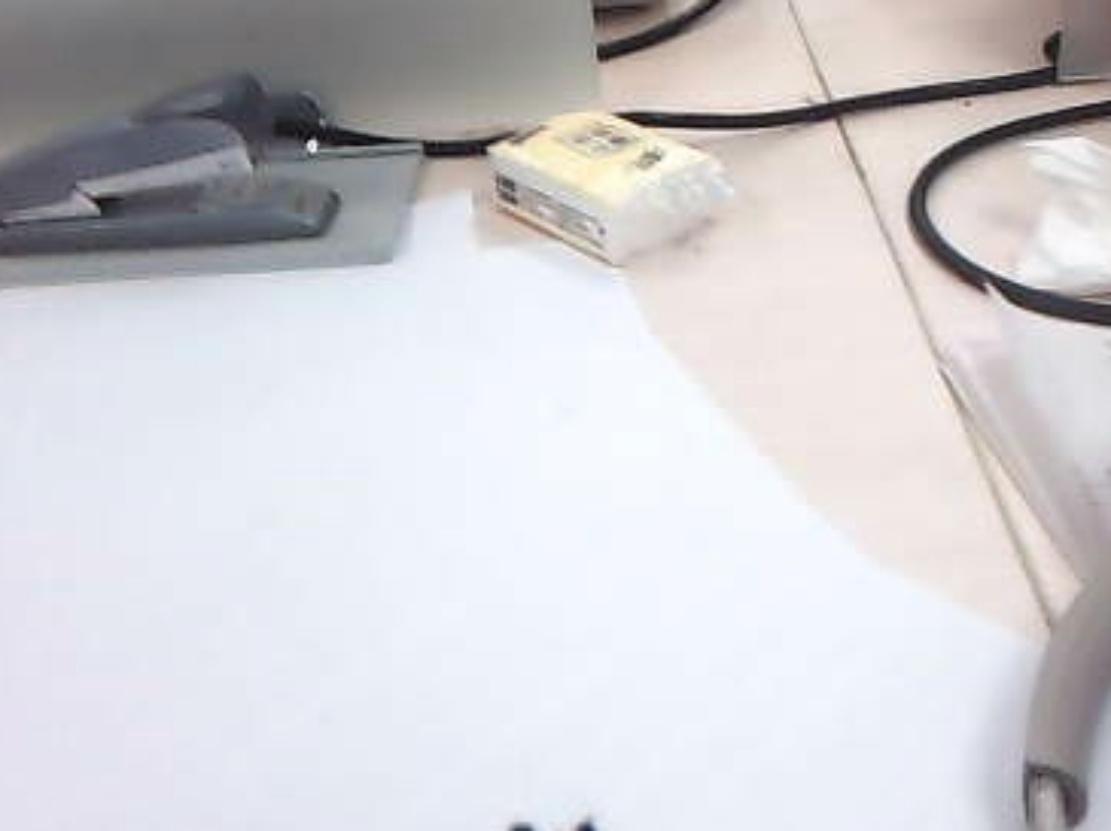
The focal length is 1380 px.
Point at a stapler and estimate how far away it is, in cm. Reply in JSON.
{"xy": [162, 175], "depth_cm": 52.2}
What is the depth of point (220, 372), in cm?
46.1
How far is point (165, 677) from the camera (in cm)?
34.4
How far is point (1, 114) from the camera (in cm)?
59.5
